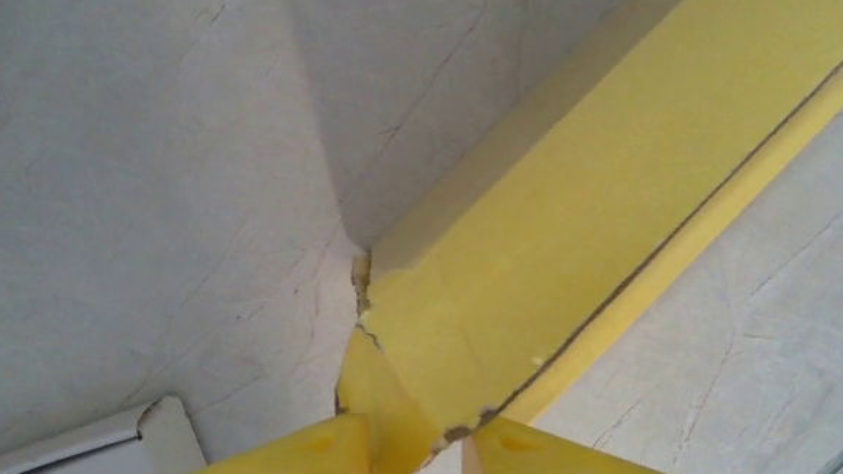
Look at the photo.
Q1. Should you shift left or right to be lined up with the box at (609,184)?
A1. Right.

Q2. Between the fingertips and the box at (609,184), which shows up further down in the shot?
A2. The fingertips.

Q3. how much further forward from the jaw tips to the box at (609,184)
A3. 0.8 inches.

